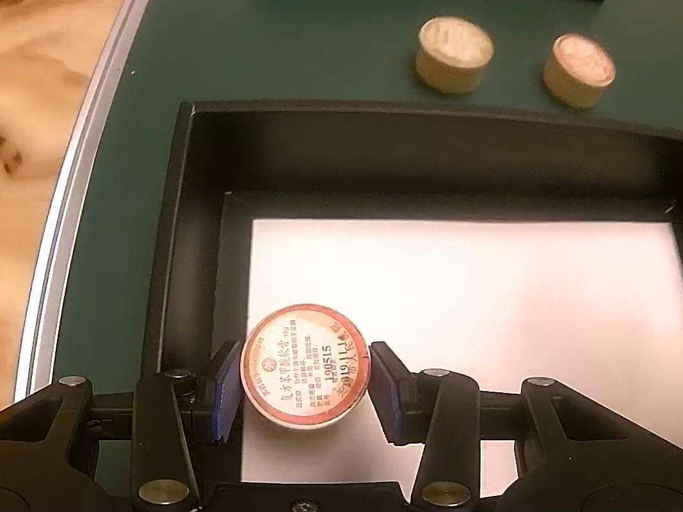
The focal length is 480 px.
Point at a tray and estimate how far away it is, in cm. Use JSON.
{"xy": [421, 128], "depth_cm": 17.3}
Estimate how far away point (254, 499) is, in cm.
6.0
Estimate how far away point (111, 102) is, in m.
0.241
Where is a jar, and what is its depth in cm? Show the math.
Pixel: (305, 367)
Edges: (254, 408), (354, 325)
Size in pixels = sqrt((354 - 254)^2 + (408 - 325)^2) = 130 px
Actual size: about 3.9 cm
Depth = focal length * actual size / size in pixels = 480 * 3.9 / 130 = 14.4 cm
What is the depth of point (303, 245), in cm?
20.1
